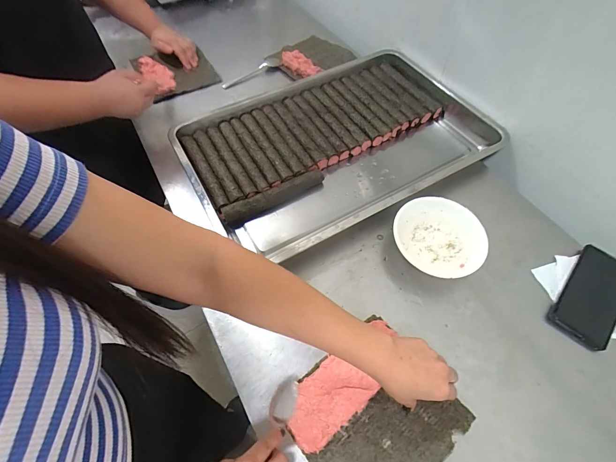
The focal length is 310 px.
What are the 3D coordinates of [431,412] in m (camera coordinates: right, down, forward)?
(0.164, 0.240, 0.409)

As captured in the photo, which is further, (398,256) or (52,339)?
(398,256)

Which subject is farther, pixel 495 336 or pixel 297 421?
pixel 495 336

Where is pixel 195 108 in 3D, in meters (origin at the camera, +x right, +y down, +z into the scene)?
(-0.270, -0.293, 0.744)

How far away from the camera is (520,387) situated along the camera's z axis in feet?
1.38

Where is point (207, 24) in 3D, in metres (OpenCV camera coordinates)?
(-0.331, -0.684, 1.024)

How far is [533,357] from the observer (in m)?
0.44

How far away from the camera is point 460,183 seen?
605mm

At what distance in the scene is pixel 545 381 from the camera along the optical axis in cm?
42.3

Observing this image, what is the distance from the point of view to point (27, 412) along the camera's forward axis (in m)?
0.14

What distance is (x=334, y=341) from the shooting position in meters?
0.32

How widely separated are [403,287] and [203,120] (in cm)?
53.6

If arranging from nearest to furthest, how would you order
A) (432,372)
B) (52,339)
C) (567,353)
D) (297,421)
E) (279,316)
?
(52,339)
(279,316)
(432,372)
(297,421)
(567,353)

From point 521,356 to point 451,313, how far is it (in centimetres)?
10.6

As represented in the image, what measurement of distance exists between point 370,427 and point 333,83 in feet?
2.20

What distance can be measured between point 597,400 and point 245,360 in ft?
1.56

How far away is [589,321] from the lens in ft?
1.50

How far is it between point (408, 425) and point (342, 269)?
23.2 cm

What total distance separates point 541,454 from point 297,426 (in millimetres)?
303

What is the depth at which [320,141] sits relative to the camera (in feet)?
2.06

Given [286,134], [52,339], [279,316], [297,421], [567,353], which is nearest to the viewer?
[52,339]

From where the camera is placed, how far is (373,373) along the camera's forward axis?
1.084 ft

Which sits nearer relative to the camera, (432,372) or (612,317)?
(432,372)
